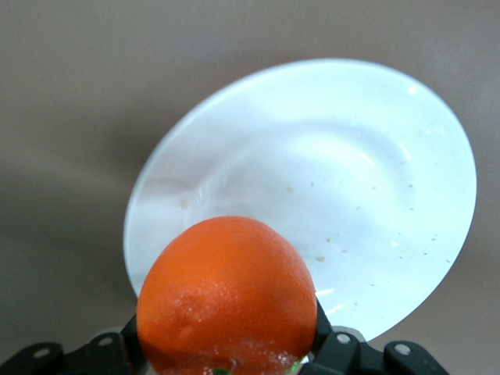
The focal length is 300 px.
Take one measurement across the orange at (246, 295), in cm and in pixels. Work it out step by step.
Real size ≈ 6.9 cm
Edges: (139, 295), (314, 295)
Apparent size = 314 - 139 = 175 px
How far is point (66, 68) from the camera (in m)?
0.157
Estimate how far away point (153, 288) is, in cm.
11.4
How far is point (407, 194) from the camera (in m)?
0.204
